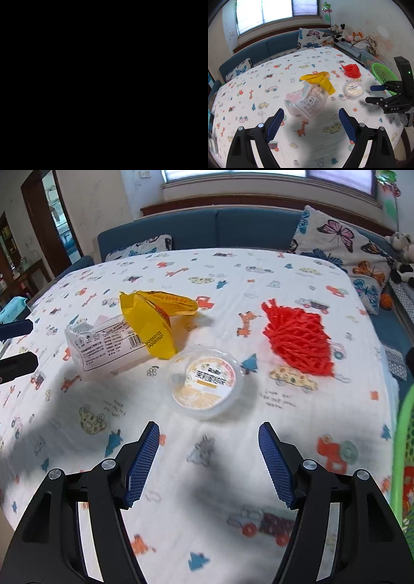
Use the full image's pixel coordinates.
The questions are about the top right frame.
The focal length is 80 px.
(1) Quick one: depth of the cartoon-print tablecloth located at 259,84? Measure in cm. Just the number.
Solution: 29.5
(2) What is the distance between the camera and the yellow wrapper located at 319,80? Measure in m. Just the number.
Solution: 0.206
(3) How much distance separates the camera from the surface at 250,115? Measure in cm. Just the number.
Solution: 20.0
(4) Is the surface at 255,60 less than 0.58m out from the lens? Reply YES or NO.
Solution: NO
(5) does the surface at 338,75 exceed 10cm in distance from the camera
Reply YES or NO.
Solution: YES
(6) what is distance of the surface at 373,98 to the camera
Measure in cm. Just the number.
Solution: 15.1
